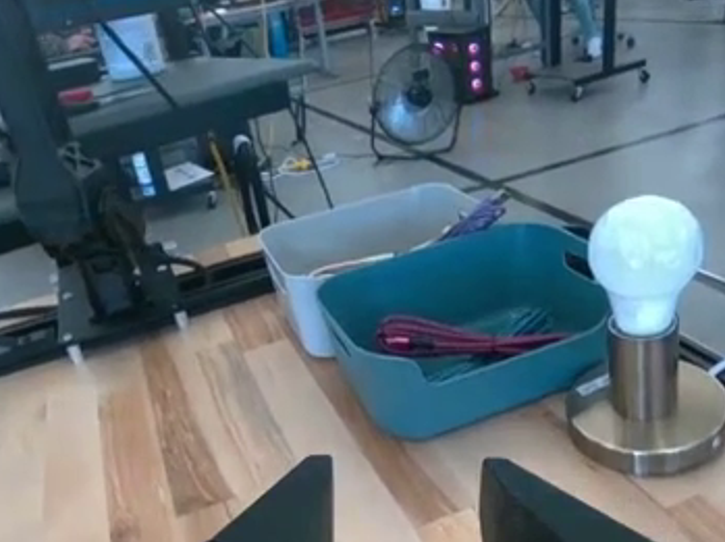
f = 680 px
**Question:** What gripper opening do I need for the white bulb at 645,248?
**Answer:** ~5.5 centimetres

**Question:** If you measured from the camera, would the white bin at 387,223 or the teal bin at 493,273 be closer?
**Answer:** the teal bin

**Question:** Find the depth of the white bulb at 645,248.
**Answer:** ~35.3 centimetres

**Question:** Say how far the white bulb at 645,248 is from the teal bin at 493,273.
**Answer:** ~21.2 centimetres

